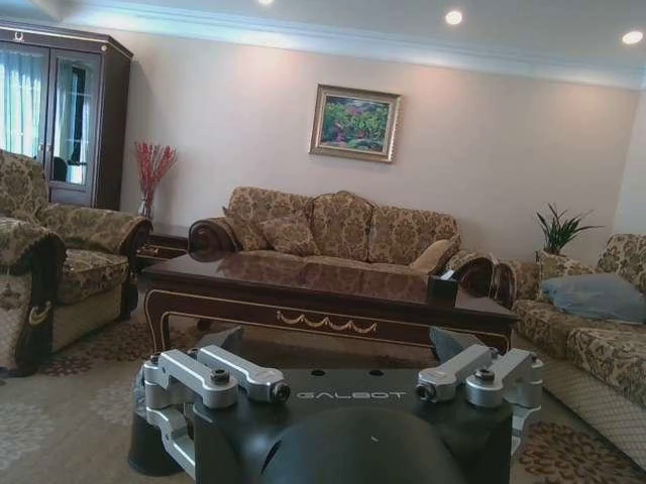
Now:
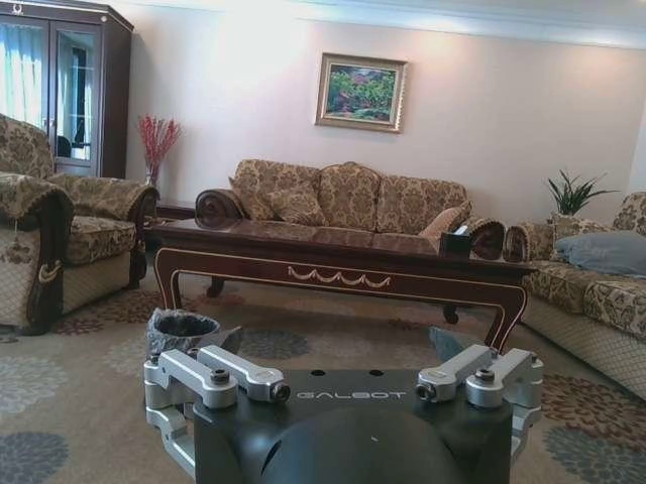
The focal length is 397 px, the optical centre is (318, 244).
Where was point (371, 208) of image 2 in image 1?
[363, 238]
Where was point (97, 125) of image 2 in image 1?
[93, 151]
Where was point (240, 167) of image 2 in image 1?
[234, 195]
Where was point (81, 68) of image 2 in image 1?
[79, 94]
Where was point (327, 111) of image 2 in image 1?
[322, 140]
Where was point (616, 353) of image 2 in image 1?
[596, 402]
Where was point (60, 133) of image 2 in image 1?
[56, 154]
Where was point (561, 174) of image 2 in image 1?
[549, 208]
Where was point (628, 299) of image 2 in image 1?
[607, 351]
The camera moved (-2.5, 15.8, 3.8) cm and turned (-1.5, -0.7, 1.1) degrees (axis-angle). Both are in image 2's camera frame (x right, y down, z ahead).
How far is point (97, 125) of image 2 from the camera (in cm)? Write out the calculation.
Match in image 1: (93, 151)
Lens distortion: small
With the camera's turn undone = (93, 151) rotated by (1.5, 0.7, -1.1) degrees = (96, 145)
Parallax in y = 145 - 125 = 20 px
Pixels from centre = 145 - 244 = -99 px
Depth = (focal length * move down - pixels from centre * move ahead) / parallax = (397 * 15.8 - (-99) * 3.8) / 20 = (6272.6 - (-376.2)) / 20 = 6648.8 / 20 = 332.4 cm
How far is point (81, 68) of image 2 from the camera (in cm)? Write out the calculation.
Match in image 1: (79, 94)
Lens distortion: small
With the camera's turn undone = (79, 94) rotated by (1.5, 0.7, -1.1) degrees = (80, 88)
Parallax in y = 88 - 68 = 20 px
Pixels from centre = 88 - 244 = -156 px
Depth = (focal length * move down - pixels from centre * move ahead) / parallax = (397 * 15.8 - (-156) * 3.8) / 20 = (6272.6 - (-592.8)) / 20 = 6865.4 / 20 = 343.3 cm
